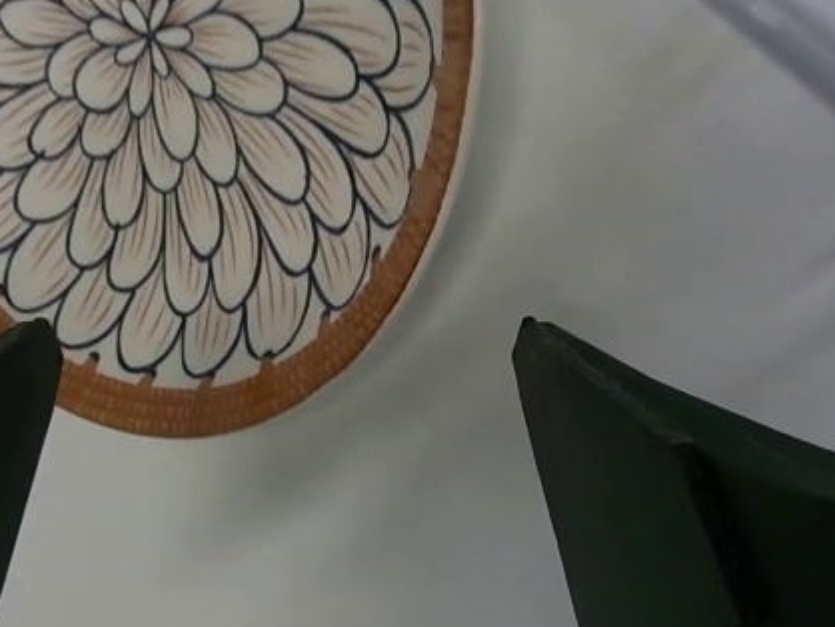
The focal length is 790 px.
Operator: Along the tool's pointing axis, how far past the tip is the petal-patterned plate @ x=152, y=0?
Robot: approx. 0.10 m
